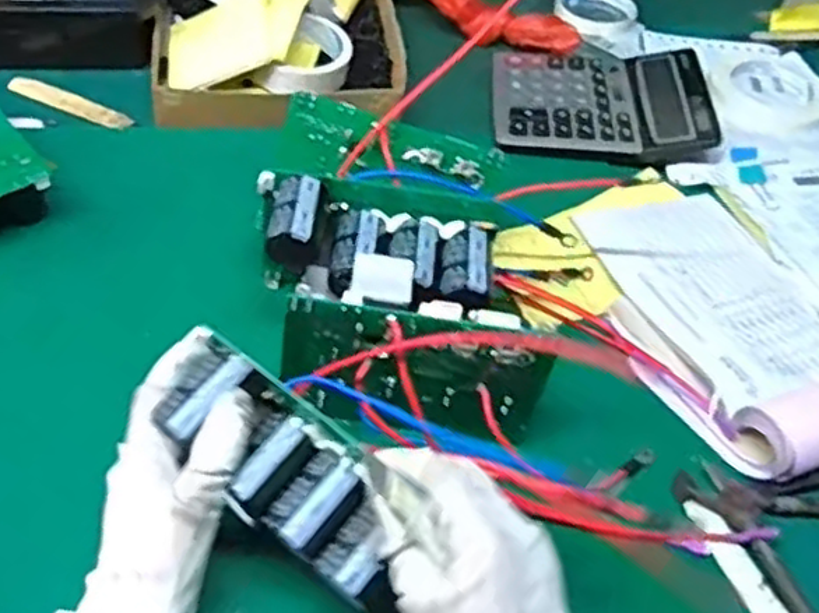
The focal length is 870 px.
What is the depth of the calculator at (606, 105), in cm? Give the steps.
Edge pixels: (491, 108), (717, 115)
Real span ~ 20.4 cm
Apparent span = sqrt((717 - 491)**2 + (115 - 108)**2) = 226 px
Distance from the camera = focal length * real span / apparent span = 870 * 20.4 / 226 = 78.5 cm
